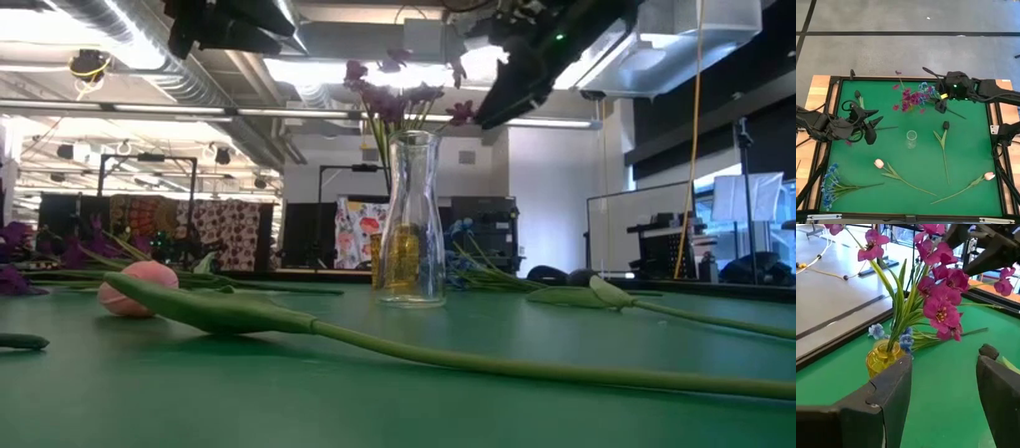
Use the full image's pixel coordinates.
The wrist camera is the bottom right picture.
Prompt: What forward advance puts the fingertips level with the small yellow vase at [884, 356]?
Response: 22 centimetres from the fingertips.

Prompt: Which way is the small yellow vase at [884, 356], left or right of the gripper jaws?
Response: Left, judging by the image.

